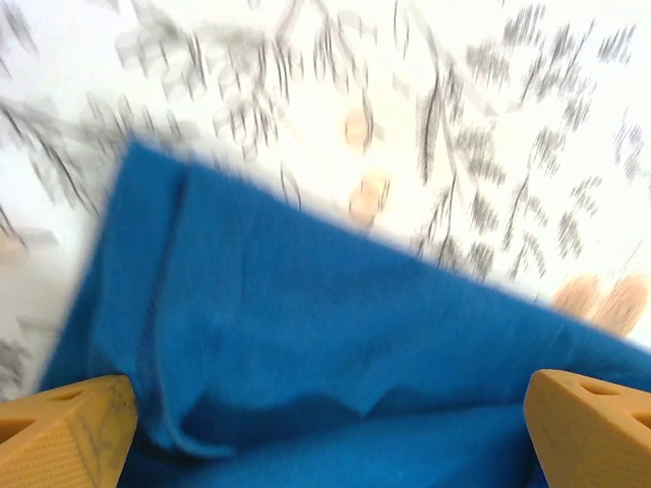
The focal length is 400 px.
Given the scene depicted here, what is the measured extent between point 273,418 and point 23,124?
0.306ft

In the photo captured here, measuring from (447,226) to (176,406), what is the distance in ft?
0.303

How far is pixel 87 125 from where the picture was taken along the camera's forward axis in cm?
7.7

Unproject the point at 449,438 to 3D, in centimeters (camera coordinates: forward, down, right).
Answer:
(14.8, 7.2, 4.8)

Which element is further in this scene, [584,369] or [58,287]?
[584,369]

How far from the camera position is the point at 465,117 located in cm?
11.3

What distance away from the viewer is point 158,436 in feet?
0.329

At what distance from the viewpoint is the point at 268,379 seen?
4.35 inches

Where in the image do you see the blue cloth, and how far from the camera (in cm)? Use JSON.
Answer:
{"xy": [305, 304], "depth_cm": 10.9}

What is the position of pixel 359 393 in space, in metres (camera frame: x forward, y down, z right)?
(0.128, 0.048, 0.012)

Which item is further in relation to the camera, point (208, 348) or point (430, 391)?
point (430, 391)

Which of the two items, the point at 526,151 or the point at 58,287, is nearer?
the point at 58,287

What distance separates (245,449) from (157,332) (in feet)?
0.152

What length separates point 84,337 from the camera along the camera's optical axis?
90 millimetres

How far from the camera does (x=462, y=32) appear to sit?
0.338ft

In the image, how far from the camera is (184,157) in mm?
87

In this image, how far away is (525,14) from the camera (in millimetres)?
109
